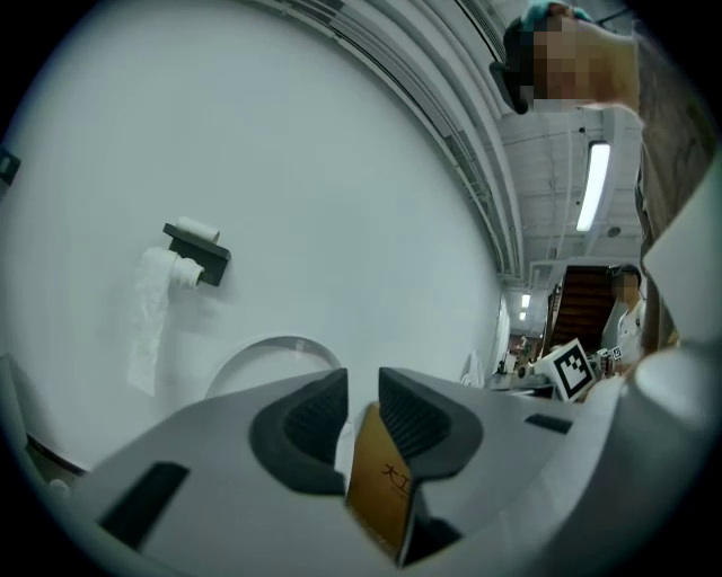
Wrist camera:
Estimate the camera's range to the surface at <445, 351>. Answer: 127.2 cm
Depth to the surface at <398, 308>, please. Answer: 86.2 cm
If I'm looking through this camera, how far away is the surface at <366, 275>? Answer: 72.1 cm
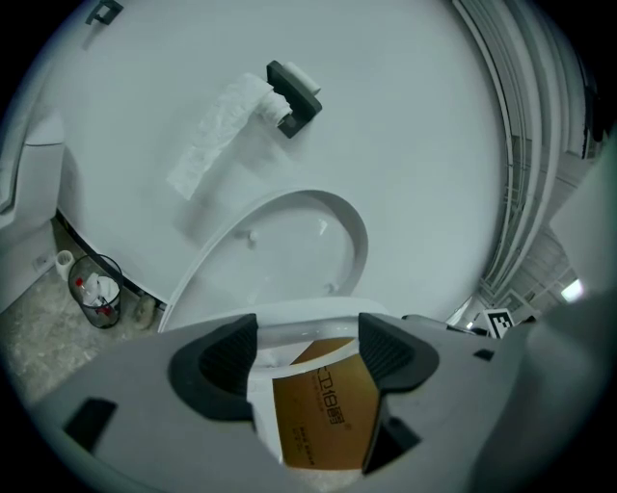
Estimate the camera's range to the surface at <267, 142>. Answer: 35.5 cm
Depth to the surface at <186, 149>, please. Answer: 22.8 cm
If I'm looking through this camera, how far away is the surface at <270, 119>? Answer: 25.9 cm
